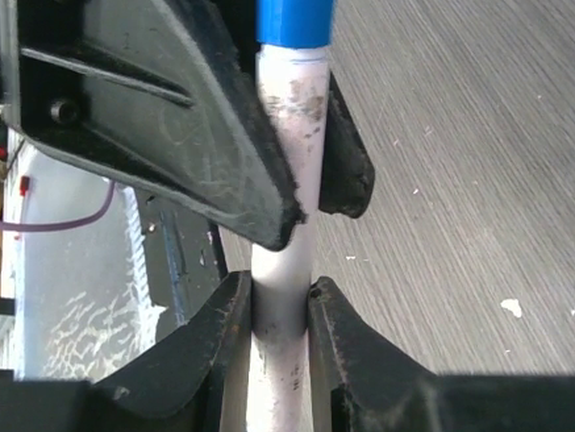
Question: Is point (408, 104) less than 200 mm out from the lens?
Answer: No.

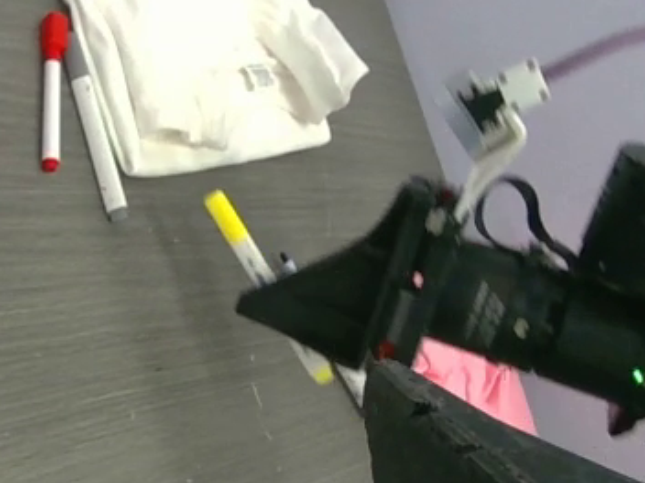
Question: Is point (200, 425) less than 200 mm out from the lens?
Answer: No.

